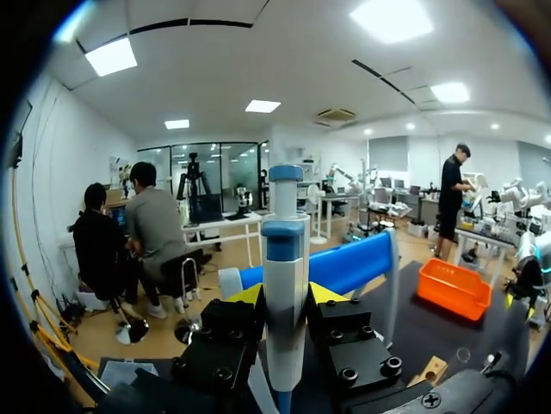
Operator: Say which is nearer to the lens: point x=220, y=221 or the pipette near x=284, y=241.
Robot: Of point x=220, y=221 and the pipette near x=284, y=241, nearest the camera position is the pipette near x=284, y=241.
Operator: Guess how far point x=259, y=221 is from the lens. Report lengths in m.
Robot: Point x=259, y=221 is at a depth of 1.71 metres.
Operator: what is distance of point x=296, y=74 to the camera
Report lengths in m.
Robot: The camera sees point x=296, y=74 at a depth of 2.02 metres.
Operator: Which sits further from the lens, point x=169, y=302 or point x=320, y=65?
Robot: Of the pair point x=320, y=65 and point x=169, y=302, the one farther out is point x=320, y=65.
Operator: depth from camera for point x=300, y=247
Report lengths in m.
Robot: The depth at point x=300, y=247 is 0.09 metres.
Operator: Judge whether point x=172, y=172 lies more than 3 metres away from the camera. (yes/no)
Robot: yes
